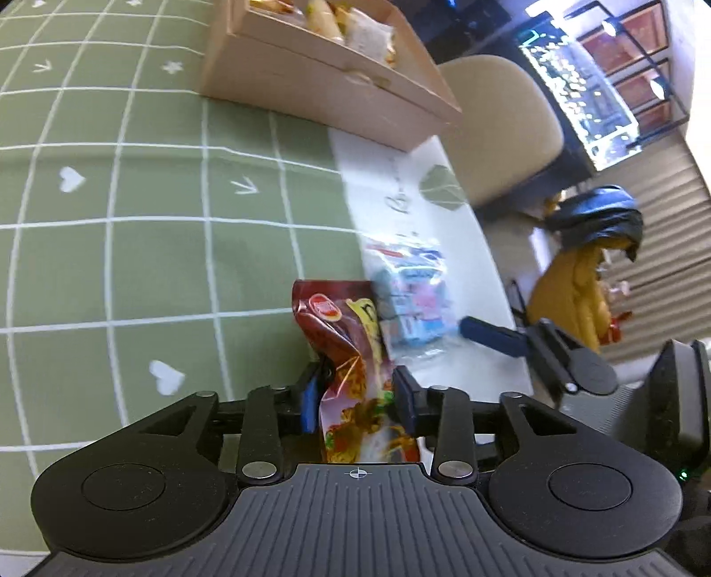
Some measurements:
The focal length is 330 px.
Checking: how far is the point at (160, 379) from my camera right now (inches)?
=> 4.6 in
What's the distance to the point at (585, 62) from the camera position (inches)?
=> 50.6 in
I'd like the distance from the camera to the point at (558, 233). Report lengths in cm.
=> 146.0 cm
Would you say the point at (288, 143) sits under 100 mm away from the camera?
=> No
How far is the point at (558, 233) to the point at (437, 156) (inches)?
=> 59.4 in
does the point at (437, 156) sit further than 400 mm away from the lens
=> No
